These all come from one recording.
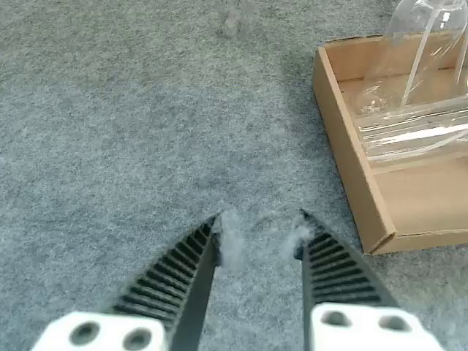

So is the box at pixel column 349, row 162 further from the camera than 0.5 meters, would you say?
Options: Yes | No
No
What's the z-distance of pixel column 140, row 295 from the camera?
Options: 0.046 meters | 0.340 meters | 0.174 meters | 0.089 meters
0.089 meters
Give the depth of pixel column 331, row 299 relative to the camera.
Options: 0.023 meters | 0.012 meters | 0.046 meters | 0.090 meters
0.090 meters
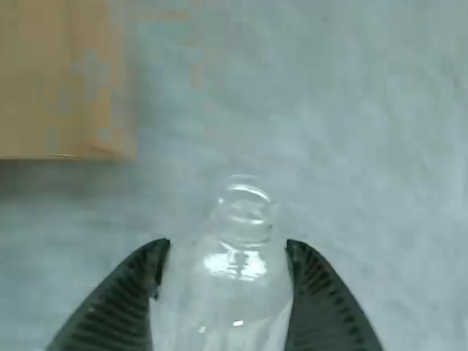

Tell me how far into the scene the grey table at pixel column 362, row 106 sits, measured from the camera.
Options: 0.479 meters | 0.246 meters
0.246 meters
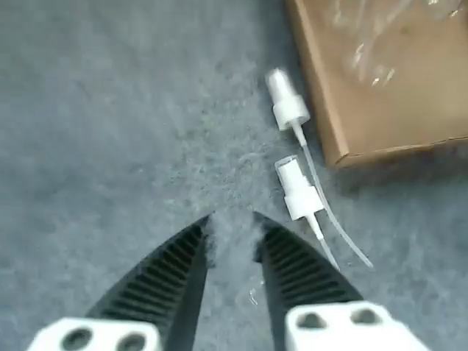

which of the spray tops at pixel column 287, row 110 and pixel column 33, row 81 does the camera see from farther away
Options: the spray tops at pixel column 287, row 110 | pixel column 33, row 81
pixel column 33, row 81
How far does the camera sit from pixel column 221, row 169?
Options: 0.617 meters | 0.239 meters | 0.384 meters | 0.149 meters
0.239 meters
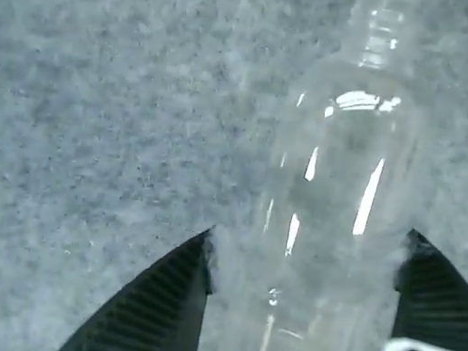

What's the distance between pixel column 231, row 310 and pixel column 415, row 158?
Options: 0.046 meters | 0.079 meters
0.079 meters
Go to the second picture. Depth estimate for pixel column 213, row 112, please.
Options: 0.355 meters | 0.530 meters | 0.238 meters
0.238 meters
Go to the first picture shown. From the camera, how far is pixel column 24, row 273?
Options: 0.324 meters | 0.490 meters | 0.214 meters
0.214 meters
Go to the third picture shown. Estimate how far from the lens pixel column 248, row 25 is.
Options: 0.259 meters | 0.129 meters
0.259 meters
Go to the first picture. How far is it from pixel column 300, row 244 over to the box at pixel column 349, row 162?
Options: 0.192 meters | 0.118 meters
0.118 meters
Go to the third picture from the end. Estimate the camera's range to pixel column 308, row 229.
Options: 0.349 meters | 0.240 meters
0.240 meters
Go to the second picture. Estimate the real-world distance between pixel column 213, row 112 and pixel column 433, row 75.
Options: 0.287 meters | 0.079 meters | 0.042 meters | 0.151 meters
0.151 meters
